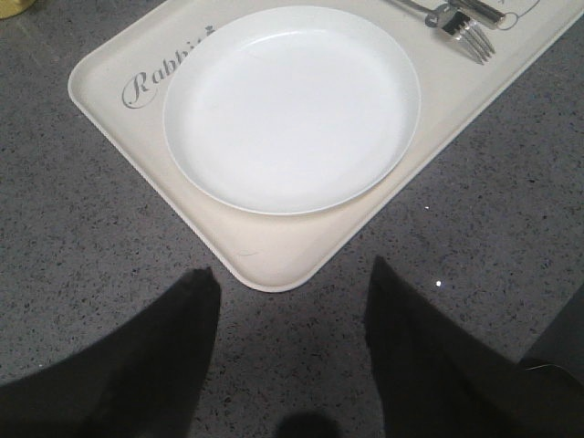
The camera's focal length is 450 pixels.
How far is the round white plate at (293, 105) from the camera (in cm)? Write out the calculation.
True size ≈ 18.4 cm
Opposite edges: (164, 110), (419, 110)
Size in pixels = 419 − 164 = 255 px
Distance from the camera = focal length × true size ÷ size in pixels = 450 × 18.4 ÷ 255 = 32.5 cm
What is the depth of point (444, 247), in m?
0.282
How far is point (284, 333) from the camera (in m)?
0.268
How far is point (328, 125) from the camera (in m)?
0.329
